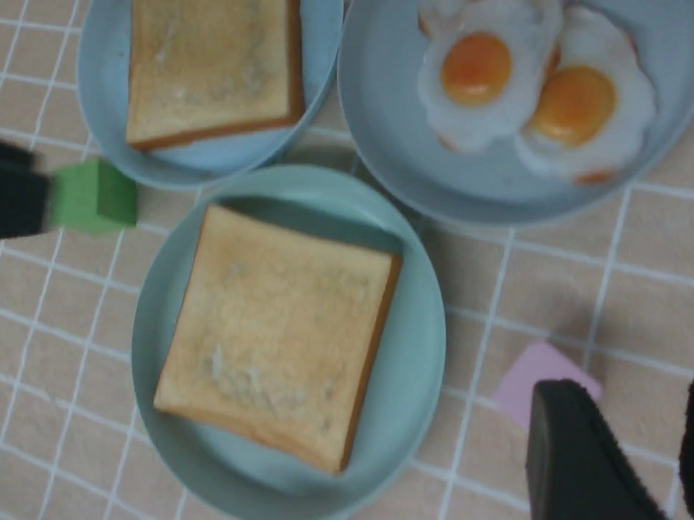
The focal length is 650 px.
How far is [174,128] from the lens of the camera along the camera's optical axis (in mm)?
397

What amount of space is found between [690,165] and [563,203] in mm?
60

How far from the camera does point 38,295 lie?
442 mm

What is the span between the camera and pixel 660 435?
0.289 metres

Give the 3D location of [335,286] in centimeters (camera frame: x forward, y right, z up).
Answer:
(33.8, -0.6, -1.4)

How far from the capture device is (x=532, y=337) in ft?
1.039

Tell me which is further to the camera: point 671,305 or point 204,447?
point 204,447

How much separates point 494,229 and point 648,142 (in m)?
0.081

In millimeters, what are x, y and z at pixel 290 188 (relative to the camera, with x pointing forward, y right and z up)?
(371, -32, 40)

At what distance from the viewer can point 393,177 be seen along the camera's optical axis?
34.1 centimetres

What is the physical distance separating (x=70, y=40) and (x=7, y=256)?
15.6 centimetres

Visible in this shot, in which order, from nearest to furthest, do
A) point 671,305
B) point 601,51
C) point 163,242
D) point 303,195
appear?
1. point 671,305
2. point 601,51
3. point 303,195
4. point 163,242

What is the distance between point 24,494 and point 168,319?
0.153 meters

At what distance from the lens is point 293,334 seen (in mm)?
340

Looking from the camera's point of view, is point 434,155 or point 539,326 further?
point 434,155

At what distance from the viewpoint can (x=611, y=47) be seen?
0.319m

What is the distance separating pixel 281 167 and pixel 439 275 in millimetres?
105

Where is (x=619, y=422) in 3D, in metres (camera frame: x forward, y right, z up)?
(0.296, 0.125, -0.074)

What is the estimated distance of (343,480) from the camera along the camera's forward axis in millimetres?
337

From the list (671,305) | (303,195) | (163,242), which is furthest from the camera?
(163,242)

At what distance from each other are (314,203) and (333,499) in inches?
6.25

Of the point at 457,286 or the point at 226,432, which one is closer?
the point at 457,286

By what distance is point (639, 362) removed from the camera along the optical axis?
297mm
